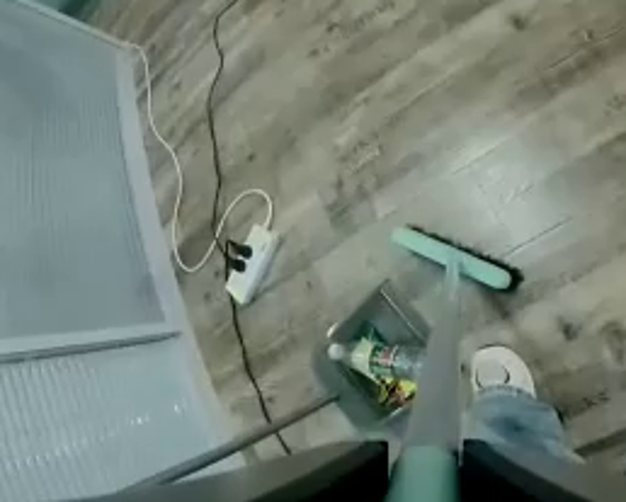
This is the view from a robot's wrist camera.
Depth estimate for the spot at (146, 379), please. Reply in plain English.
The distance from the camera to the spot at (146, 379) comes out to 108.5 cm.

Depth estimate for the spot at (144, 134), please. Reply in plain English.
The distance from the camera to the spot at (144, 134) comes out to 152.5 cm.

Depth estimate for the spot at (251, 190), please. Reply in plain English.
The distance from the camera to the spot at (251, 190) comes out to 112.1 cm.

Depth estimate for the spot at (573, 42), please. Reply in plain English.
The distance from the camera to the spot at (573, 42) comes out to 61.4 cm.

Depth estimate for the spot at (192, 379), please. Reply in plain English.
The distance from the camera to the spot at (192, 379) comes out to 117.7 cm.

Depth estimate for the spot at (212, 69), please. Reply in plain English.
The distance from the camera to the spot at (212, 69) comes out to 129.5 cm.

Could you estimate how far the spot at (226, 170) is from the camera? Reply in plain English.
In this image, the depth of the spot at (226, 170) is roughly 119.1 cm.

how far between the spot at (573, 42) and the spot at (212, 69)
Reply in plain English.
The straight-line distance between the spot at (573, 42) and the spot at (212, 69) is 115.2 cm.

